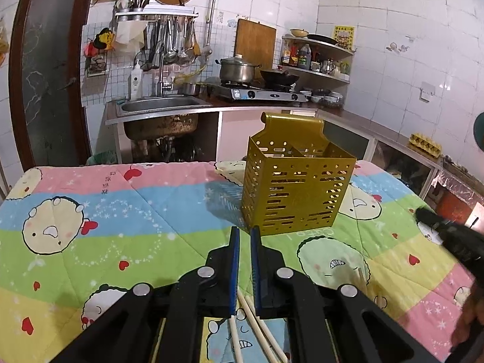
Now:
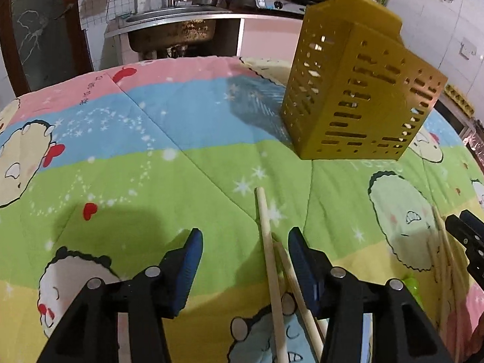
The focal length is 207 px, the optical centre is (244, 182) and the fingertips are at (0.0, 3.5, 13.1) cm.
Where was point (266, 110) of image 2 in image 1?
[231, 206]
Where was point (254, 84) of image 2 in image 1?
[224, 187]
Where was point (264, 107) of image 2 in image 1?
[229, 204]
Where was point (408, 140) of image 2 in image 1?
[334, 211]
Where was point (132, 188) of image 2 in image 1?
[150, 254]
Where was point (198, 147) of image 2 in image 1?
[188, 232]
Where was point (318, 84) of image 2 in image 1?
[255, 192]
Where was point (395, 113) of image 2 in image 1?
[313, 197]
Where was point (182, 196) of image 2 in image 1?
[180, 259]
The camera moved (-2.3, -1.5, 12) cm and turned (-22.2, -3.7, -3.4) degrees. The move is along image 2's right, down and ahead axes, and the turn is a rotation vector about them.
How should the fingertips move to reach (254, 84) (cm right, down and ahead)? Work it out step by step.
In image 1: (224, 187)
Lens distortion: too large to triangulate
Depth ≈ 23.8 cm
Right of the camera ≈ 1.3 cm
Down from the camera ≈ -12.3 cm
Offset = (right, down, depth) - fingertips = (1.3, -12.3, 23.8) - (0.0, 3.5, 13.1) = (1.3, -15.8, 10.7) cm
Would closing now pinch that exact spot? no
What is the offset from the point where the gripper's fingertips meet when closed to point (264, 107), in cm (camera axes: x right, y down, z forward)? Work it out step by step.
In image 1: (229, 204)
Lens distortion: small
With the camera's turn undone = (229, 204) rotated by (22.2, 3.7, 3.4) degrees = (243, 122)
Parallax in x = 243 - 264 = -21 px
Pixels from centre = 243 - 244 = -1 px
Depth = (focal length × move right - pixels from centre × move ahead) / parallax = (207 × (-2.3) - (-1) × 12) / (-21) = (-476.1 - (-12)) / (-21) = -464.1 / (-21) = 22.1 cm
Right of the camera ≈ 2.3 cm
Down from the camera ≈ -8.4 cm
Offset = (right, down, depth) - fingertips = (2.3, -8.4, 22.1) - (0.0, 3.5, 13.1) = (2.3, -11.9, 9.0) cm
Would closing now pinch that exact spot? no
